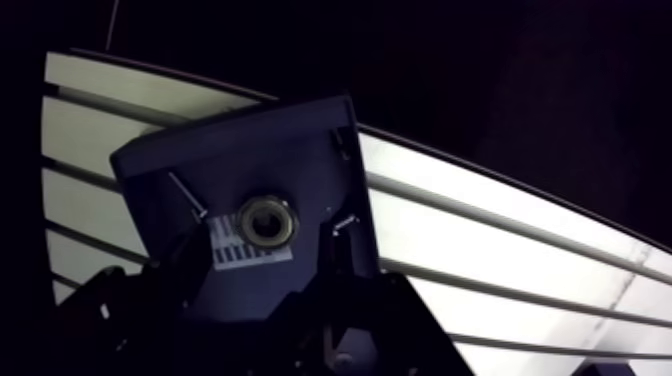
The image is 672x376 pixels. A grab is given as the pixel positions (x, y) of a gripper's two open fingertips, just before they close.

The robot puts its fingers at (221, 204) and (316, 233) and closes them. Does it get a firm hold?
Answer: Yes

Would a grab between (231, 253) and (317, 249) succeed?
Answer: No

